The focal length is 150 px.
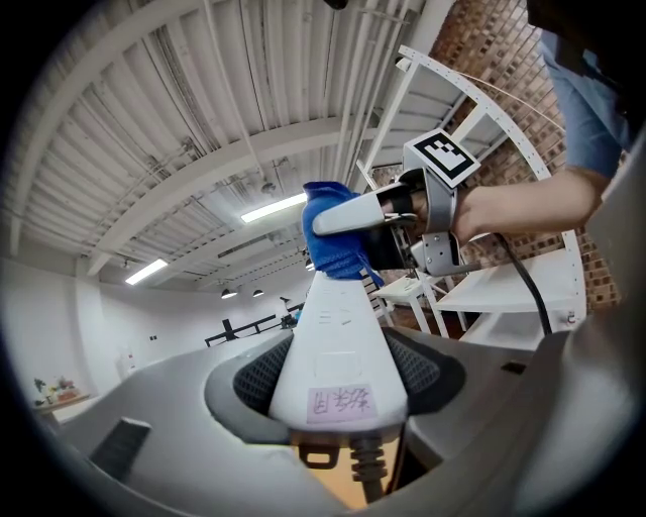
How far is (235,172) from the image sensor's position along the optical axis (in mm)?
1386

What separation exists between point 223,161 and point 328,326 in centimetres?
190.6

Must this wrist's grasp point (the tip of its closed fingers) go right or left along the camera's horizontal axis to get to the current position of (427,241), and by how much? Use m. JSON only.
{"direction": "right", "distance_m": 0.080}

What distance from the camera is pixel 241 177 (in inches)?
71.30

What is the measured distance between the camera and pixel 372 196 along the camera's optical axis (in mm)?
131

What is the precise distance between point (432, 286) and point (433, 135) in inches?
49.60

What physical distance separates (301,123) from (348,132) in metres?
0.579

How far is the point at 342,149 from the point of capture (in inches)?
75.07

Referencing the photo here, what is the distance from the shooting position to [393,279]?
9.269 ft

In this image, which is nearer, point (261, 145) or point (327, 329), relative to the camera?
point (327, 329)

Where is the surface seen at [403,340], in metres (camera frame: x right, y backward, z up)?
(0.038, -0.069, -0.045)

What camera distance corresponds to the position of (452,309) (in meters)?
0.857

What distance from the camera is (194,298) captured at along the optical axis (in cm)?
336.8

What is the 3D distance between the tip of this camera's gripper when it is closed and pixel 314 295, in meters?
0.032

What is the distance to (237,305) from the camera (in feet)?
13.296

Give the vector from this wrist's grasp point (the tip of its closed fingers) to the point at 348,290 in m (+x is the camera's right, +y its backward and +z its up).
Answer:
(0.007, -0.014, 0.024)

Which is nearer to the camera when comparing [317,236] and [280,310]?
[317,236]

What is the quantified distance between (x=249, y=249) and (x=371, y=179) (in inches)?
121.09

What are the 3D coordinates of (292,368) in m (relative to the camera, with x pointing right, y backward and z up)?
(-0.019, -0.064, -0.056)

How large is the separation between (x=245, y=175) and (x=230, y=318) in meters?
4.091

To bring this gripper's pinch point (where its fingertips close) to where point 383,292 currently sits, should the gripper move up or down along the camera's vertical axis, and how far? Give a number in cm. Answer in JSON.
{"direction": "down", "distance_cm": 39.6}

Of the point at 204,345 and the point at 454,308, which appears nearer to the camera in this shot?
the point at 454,308

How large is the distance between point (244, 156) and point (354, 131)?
1281 mm

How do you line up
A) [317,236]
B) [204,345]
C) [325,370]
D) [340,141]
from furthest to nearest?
[204,345] > [340,141] > [317,236] > [325,370]

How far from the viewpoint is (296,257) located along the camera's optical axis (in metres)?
4.531

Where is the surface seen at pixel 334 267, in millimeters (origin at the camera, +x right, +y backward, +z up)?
(4, -153, -12)

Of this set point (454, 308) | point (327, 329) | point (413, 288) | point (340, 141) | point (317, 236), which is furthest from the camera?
point (340, 141)
